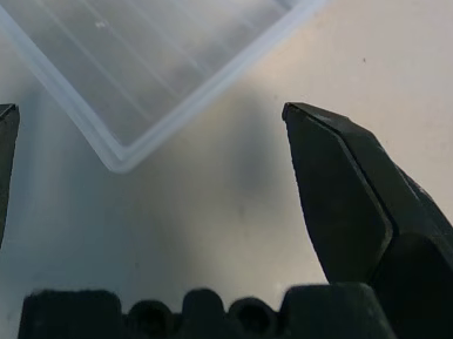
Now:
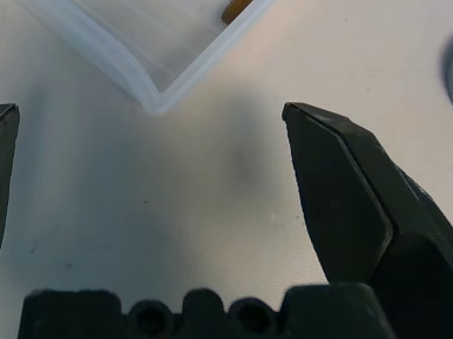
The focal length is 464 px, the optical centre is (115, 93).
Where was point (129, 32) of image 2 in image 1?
[109, 62]
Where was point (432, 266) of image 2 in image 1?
on the gripper
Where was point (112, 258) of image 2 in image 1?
hidden
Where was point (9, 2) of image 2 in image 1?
out of view
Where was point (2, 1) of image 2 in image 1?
out of view
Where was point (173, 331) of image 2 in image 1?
on the gripper
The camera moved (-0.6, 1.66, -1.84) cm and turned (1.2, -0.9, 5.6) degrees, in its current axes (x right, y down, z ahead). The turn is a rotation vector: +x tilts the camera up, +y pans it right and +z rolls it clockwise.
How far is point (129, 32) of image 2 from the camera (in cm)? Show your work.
Same point in image 1: (109, 62)
Lens distortion: small
Without the rotation = (109, 62) rotated by (-1.2, 0.9, -5.6) degrees = (114, 72)
Parallax in y = 72 - 32 = 40 px
Pixels from centre = 72 - 93 = -21 px
Depth = (focal length * move down - pixels from centre * move ahead) / parallax = (464 * 1.66 - (-21) * (-1.84)) / 40 = (770.24 - 38.64) / 40 = 731.6 / 40 = 18.3 cm
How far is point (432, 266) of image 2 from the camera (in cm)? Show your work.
Same point in image 1: it moves with the camera, so can't triangulate
Estimated depth: about 7.2 cm
